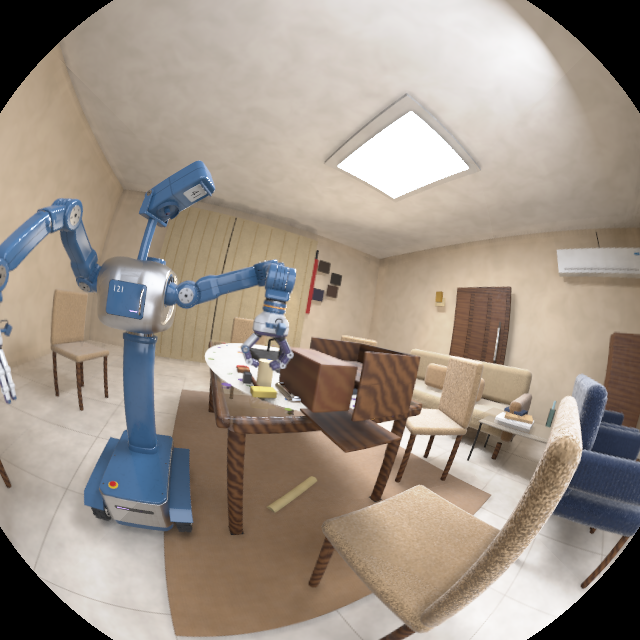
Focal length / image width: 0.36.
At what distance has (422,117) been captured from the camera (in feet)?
4.44

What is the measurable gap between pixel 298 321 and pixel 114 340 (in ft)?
12.57

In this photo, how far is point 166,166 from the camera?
2.47 meters

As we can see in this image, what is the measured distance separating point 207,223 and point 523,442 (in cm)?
600.5

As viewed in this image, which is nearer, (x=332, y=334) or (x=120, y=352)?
(x=120, y=352)

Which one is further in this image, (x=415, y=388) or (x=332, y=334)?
(x=332, y=334)

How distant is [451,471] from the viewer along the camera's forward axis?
1.44m

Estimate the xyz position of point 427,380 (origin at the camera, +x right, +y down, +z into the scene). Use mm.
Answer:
(1449, 816, 2793)

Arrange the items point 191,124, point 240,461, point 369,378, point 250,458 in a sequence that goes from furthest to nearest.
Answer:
point 191,124, point 250,458, point 240,461, point 369,378

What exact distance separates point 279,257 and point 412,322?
3.11m

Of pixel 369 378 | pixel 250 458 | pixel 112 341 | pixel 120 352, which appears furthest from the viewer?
pixel 112 341

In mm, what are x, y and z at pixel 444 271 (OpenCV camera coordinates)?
(2525, -984, 4122)

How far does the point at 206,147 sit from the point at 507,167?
3.67 m

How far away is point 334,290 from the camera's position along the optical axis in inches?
204.26

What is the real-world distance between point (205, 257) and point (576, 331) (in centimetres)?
613.2

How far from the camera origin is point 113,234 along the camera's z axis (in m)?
2.97

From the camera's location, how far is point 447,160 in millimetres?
1785

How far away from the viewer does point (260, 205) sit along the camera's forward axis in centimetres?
388.9

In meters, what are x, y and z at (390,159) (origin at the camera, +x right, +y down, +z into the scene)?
(0.794, -1.808, 2.065)

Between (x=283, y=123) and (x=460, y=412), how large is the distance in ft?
10.34

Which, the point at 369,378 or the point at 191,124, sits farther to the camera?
the point at 191,124

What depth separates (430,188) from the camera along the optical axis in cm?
248.8

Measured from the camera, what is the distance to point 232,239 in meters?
3.90
